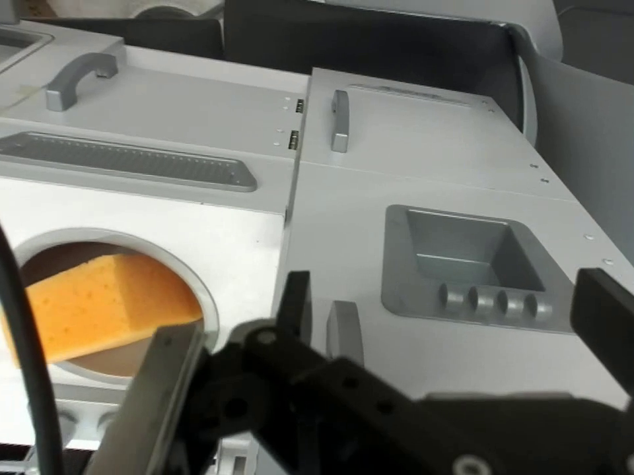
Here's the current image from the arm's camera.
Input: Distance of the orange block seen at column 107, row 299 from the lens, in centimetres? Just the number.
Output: 33.3
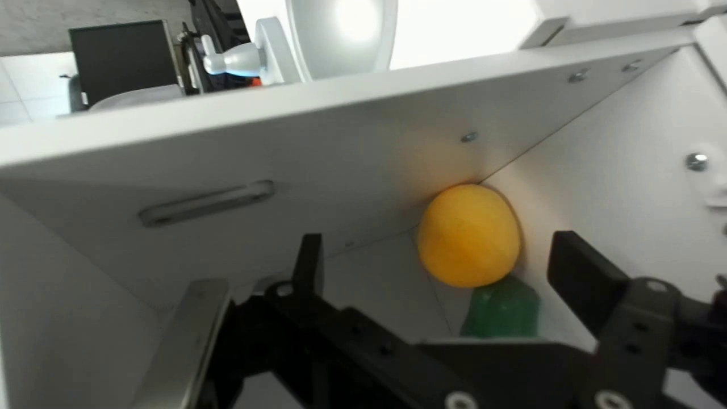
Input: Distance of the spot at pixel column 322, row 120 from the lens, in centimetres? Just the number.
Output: 12.1
